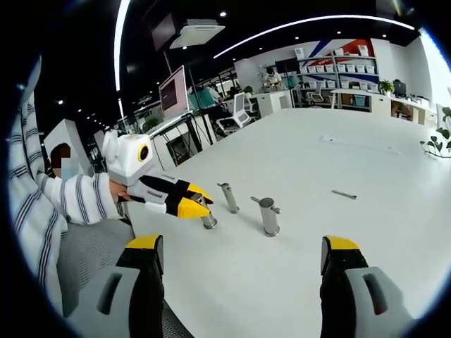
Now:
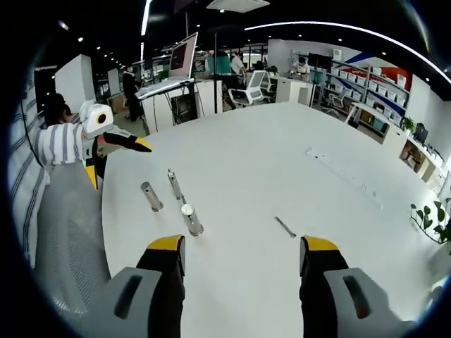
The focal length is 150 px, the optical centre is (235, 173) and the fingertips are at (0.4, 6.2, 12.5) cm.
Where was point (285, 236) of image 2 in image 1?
[348, 201]
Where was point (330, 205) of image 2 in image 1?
[364, 167]
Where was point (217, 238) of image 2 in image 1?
[294, 229]
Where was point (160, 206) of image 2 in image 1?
[214, 223]
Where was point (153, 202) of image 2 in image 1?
[207, 220]
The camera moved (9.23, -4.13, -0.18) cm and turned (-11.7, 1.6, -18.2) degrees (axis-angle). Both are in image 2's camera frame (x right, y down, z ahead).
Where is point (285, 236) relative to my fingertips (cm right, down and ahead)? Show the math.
In image 1: (348, 201)
Lens distortion: too large to triangulate
Estimated depth ≈ 22.7 cm
Right of the camera ≈ 8.5 cm
Down from the camera ≈ 10.8 cm
Offset = (right, down, depth) − fingertips = (8.5, 10.8, 22.7) − (0.4, 6.2, 12.5) = (8.1, 4.6, 10.2) cm
Between the fingers? no
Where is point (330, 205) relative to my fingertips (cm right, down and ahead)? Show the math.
In image 1: (364, 167)
Lens distortion: too large to triangulate
Estimated depth ≈ 27.1 cm
Right of the camera ≈ 20.5 cm
Down from the camera ≈ 7.1 cm
Offset = (right, down, depth) − fingertips = (20.5, 7.1, 27.1) − (0.4, 6.2, 12.5) = (20.1, 0.9, 14.6) cm
Between the fingers? no
